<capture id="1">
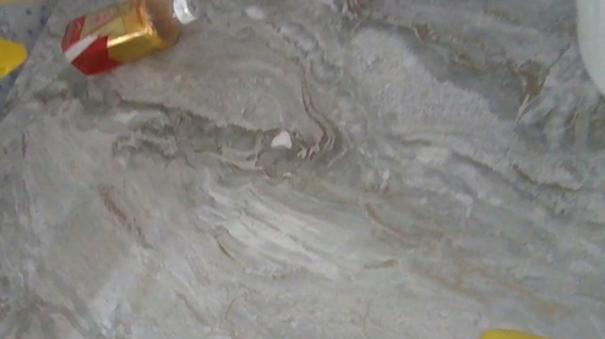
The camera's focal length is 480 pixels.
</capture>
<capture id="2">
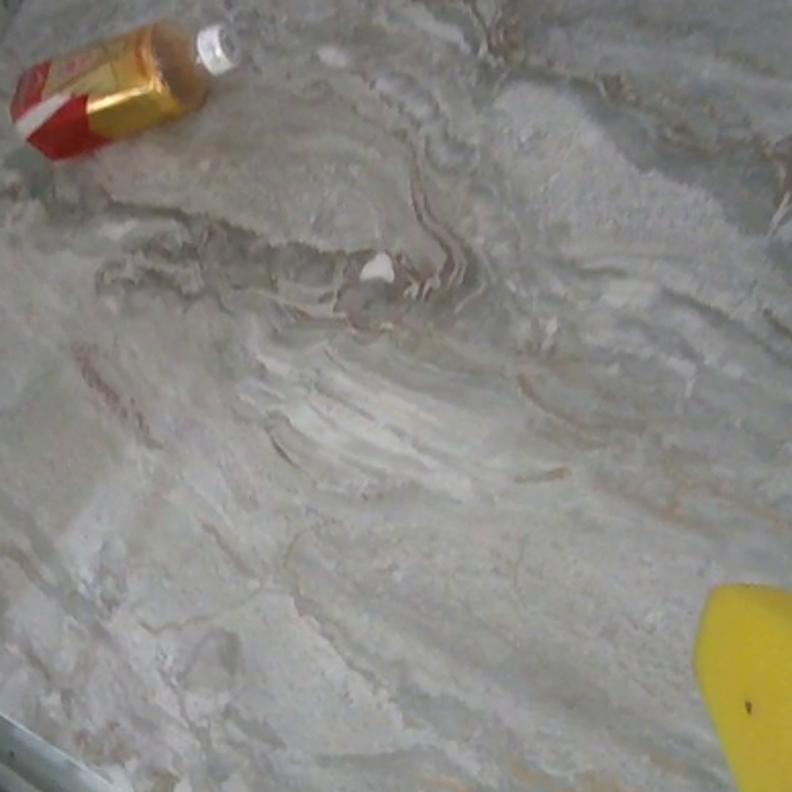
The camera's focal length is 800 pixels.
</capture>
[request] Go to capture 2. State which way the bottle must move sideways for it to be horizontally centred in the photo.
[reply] right
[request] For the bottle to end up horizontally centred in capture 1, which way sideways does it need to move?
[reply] right
